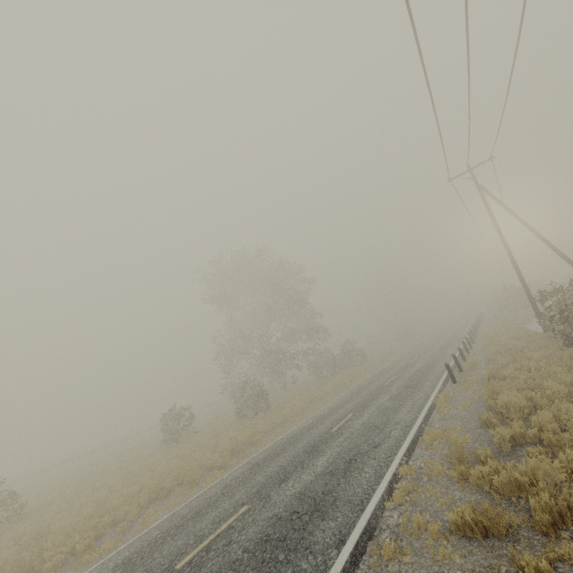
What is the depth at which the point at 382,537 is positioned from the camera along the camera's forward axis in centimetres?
542

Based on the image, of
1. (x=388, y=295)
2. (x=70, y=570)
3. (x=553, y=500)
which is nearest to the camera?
(x=553, y=500)

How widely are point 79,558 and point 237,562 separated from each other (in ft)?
23.0

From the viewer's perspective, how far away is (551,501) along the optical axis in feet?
14.6

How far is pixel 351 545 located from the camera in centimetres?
528

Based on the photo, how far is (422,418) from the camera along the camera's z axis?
10.5 m

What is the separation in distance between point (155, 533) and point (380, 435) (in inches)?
300

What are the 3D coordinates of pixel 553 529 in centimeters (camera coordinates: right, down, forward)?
(400, 364, 429)

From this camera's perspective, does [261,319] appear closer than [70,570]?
No

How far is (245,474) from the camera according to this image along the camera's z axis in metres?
10.6

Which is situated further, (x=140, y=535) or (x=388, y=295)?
(x=388, y=295)

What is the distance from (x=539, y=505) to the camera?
4.53 metres

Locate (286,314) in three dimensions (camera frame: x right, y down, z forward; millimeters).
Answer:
(-52, 3298, 33500)

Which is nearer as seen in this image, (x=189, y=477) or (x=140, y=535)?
(x=140, y=535)

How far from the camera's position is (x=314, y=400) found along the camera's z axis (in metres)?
22.4

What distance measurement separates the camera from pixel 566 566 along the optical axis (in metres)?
3.81

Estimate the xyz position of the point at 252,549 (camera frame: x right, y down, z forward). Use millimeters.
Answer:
(-702, 5492, 5988)

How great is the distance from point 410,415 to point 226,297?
25376mm

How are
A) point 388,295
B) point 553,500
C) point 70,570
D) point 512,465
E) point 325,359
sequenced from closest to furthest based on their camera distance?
1. point 553,500
2. point 512,465
3. point 70,570
4. point 325,359
5. point 388,295

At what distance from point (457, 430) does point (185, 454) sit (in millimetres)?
15491

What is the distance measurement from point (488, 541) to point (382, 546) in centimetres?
171

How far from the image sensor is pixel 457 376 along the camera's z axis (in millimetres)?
14906
